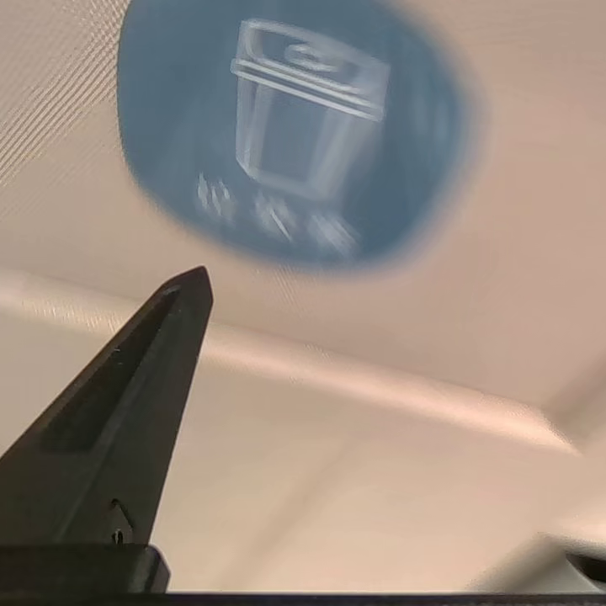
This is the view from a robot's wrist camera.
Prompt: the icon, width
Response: About 4.0 cm

